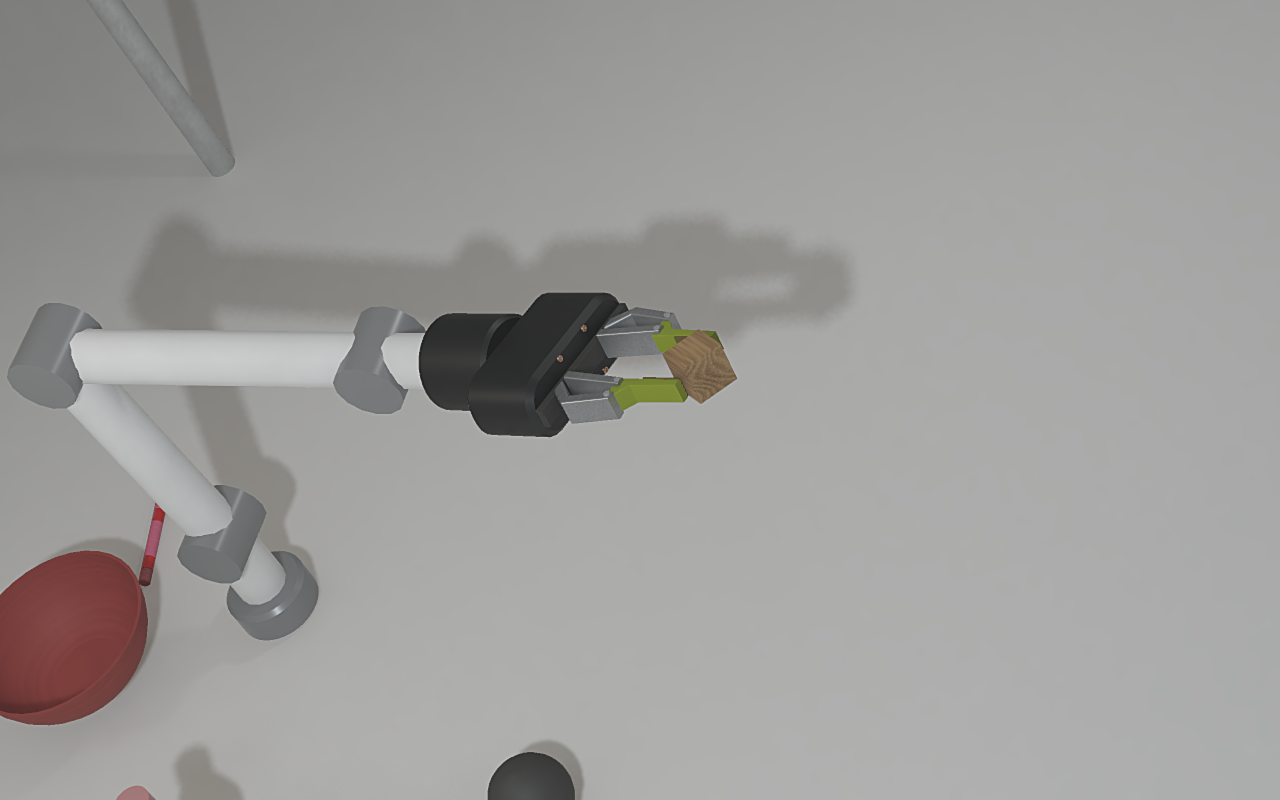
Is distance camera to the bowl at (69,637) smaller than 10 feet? yes
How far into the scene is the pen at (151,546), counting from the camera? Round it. 8 feet
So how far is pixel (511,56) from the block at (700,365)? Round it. 3 feet
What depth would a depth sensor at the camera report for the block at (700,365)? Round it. 7 feet
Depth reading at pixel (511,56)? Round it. 9 feet
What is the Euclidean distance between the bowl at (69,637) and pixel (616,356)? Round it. 2 feet
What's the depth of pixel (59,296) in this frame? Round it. 9 feet
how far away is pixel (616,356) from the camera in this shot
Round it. 7 feet
